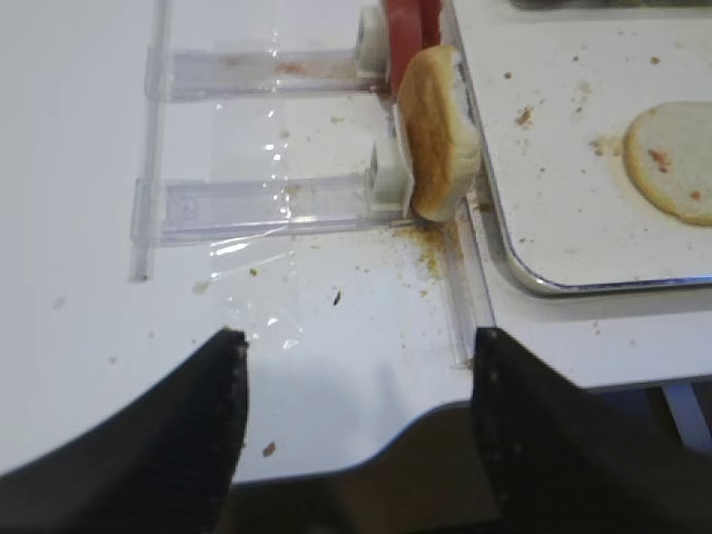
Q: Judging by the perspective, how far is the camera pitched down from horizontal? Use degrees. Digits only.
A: 65
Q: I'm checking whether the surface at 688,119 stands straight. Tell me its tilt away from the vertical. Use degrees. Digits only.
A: 83
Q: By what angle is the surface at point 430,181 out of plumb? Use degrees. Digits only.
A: 9
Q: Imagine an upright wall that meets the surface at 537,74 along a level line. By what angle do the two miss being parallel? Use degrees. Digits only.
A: 90
